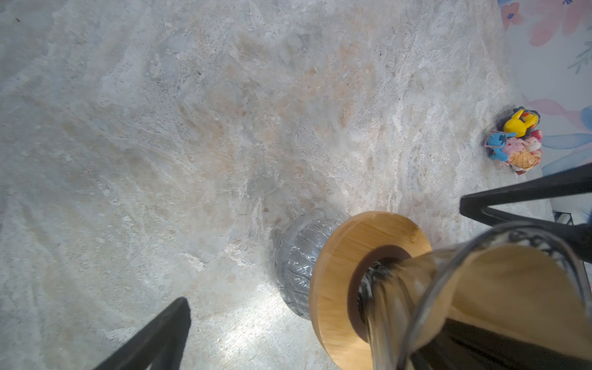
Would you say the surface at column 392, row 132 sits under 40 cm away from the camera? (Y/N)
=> Y
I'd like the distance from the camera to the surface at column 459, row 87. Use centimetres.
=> approx. 32.3 cm
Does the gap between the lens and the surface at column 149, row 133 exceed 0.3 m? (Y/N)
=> N
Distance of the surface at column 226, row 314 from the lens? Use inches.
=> approx. 8.1 in
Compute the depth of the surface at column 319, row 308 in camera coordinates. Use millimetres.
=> approx. 119 mm
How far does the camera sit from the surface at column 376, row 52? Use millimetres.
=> approx. 266 mm
